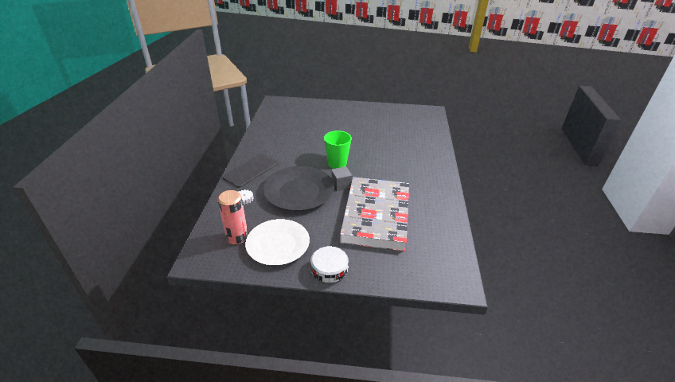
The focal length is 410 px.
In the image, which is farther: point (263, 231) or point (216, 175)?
point (216, 175)

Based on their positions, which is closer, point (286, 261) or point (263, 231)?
point (286, 261)

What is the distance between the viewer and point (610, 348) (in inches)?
57.02

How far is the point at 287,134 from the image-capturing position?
1.39m

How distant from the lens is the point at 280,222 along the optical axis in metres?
1.04

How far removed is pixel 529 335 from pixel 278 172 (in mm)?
1087

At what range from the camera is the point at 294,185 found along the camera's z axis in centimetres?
117.3

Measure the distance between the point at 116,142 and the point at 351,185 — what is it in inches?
24.41

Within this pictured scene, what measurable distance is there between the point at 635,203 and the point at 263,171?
1728mm

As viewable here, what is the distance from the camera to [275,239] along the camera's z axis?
1.00 metres

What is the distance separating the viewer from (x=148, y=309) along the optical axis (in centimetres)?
126.7

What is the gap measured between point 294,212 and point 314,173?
6.55 inches

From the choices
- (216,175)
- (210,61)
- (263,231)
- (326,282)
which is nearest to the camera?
(326,282)

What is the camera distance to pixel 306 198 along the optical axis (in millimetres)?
1126

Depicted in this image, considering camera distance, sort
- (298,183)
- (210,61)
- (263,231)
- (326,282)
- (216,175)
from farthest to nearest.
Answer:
(210,61)
(216,175)
(298,183)
(263,231)
(326,282)

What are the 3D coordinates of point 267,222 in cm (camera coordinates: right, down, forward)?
(-17.6, 8.0, 103.3)

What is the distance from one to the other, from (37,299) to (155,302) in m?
0.63

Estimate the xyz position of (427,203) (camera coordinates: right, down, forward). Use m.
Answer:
(0.247, 0.034, 1.124)

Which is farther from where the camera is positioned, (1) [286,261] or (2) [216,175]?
(2) [216,175]

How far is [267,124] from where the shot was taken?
144.7cm

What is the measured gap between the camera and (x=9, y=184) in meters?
2.12

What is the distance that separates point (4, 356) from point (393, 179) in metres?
1.45

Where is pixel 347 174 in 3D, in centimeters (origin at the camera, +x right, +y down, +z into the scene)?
(2.8, -4.6, 114.5)
